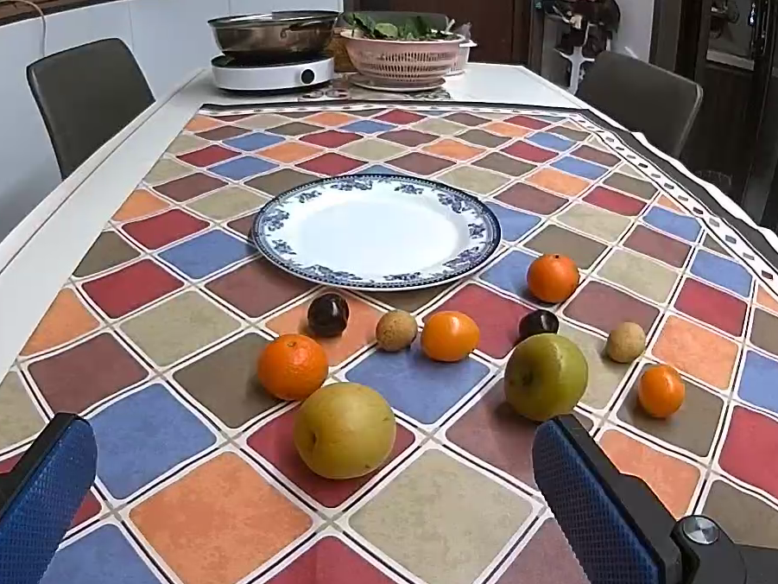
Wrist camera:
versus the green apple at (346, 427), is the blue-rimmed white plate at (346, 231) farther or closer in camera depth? farther
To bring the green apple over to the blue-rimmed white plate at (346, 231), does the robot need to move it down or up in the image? up
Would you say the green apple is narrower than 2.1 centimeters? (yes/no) no
